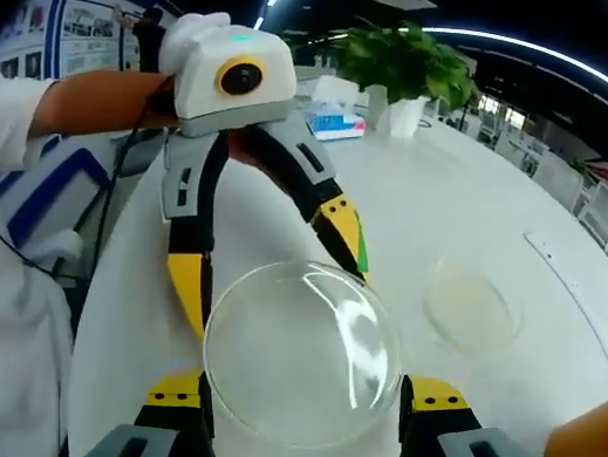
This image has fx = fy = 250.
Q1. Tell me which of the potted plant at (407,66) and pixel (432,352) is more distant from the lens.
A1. I'd go with the potted plant at (407,66).

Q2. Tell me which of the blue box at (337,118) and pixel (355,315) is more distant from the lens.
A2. I'd go with the blue box at (337,118).

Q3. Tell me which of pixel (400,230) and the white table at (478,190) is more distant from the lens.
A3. I'd go with the white table at (478,190).

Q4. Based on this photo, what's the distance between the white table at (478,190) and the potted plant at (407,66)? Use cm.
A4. Just about 29.7 centimetres.

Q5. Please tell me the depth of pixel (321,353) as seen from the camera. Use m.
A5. About 0.118 metres from the camera.

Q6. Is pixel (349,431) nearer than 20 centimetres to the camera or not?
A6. Yep.

